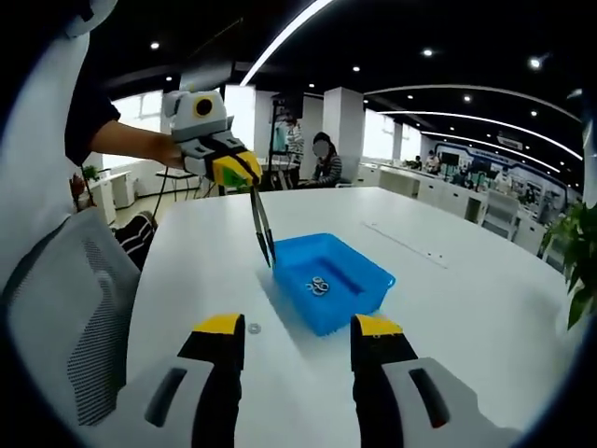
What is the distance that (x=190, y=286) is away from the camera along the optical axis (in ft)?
0.882

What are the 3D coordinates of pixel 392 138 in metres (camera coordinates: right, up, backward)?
(2.927, 2.835, -5.293)

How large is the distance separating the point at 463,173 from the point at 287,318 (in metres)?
6.102

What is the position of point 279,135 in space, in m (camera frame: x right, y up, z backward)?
(-0.216, 0.976, -1.919)

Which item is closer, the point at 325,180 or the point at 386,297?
the point at 386,297

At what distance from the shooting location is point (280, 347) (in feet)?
0.627

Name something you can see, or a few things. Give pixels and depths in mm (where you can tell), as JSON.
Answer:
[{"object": "container", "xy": [359, 294]}, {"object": "loose washer", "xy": [254, 329], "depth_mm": 213}, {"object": "tweezers", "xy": [262, 227]}]

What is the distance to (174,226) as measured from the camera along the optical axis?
0.474 meters

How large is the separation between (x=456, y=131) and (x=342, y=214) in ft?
22.622

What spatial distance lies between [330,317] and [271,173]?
2291 millimetres

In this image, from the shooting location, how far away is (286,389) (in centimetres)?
14.2

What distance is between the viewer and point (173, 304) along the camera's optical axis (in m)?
0.225

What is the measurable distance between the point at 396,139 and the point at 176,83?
6.365 m

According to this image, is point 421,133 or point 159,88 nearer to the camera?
point 159,88

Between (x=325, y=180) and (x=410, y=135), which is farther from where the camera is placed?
(x=410, y=135)

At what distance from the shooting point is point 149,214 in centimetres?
83.8

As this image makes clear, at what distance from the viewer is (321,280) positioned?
0.301m

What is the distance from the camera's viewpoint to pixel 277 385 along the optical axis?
146mm
